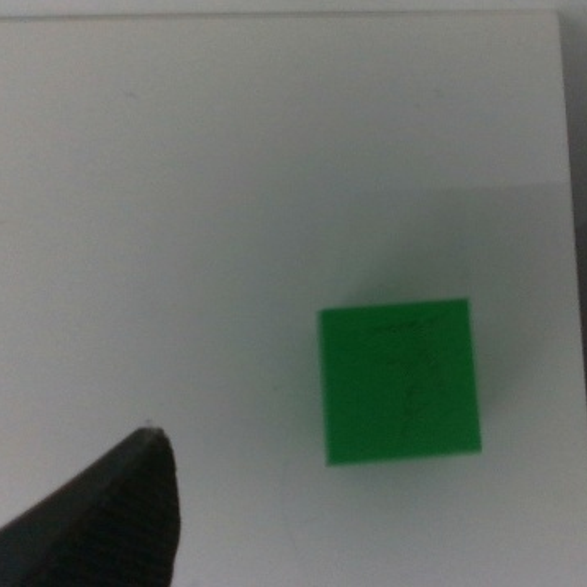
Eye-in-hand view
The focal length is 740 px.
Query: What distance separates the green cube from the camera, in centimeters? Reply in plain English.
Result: From the look of it, the green cube is 23 centimeters from the camera.
